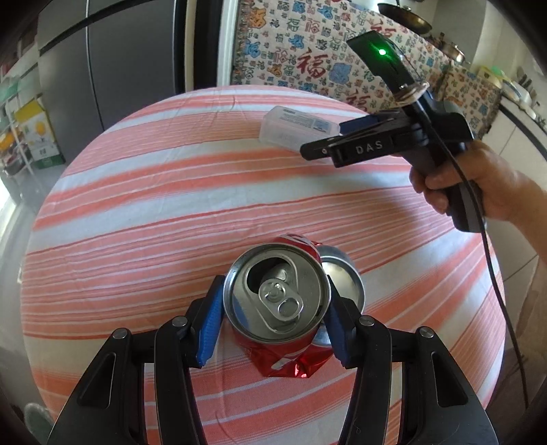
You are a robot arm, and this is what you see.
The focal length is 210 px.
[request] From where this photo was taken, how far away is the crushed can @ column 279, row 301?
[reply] about 9.0 centimeters
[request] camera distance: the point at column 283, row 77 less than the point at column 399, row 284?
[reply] no
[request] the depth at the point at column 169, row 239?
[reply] about 14.4 centimeters
